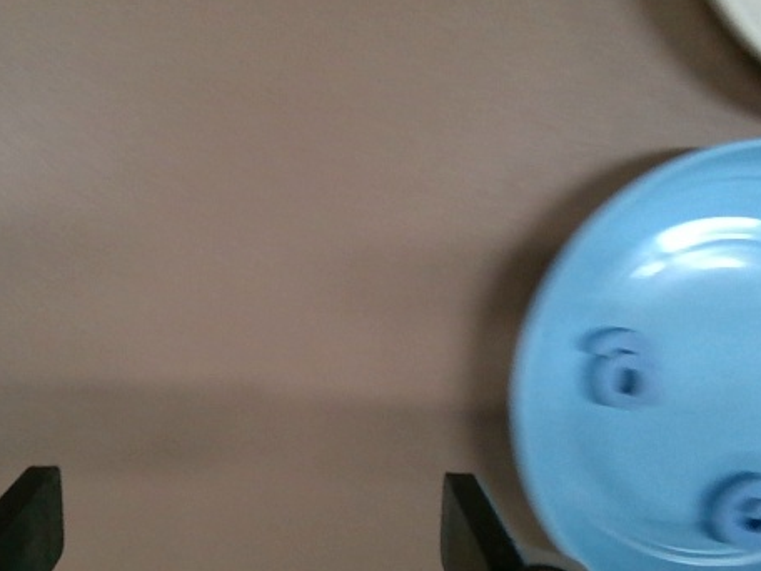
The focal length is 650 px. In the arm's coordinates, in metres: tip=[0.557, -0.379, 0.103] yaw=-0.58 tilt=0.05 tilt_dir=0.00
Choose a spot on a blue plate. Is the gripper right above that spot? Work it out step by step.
Blue plate: at (668, 378)
Spot straight below the gripper: (258, 393)
Gap right in the image ≈ 0.174 m
Gap up in the image ≈ 0.001 m
Image right, in the arm's axes = (cos(yaw), sin(yaw)) = (cos(-0.58), sin(-0.58)) = (0.836, -0.548)
Image up, in the arm's axes = (-sin(yaw), cos(yaw)) = (0.548, 0.836)
Move = gap right * image right + gap up * image up = 0.174 * (0.836, -0.548) + 0.001 * (0.548, 0.836) = (0.146, -0.095) m
Target = tip + move = (0.557, -0.379) + (0.146, -0.095) = (0.703, -0.474) m
Length of the move = sqrt(0.146^2 + (-0.095)^2) = 0.174 m
Lined up (within 0.02 m)? 0.174 >= 0.02, so no
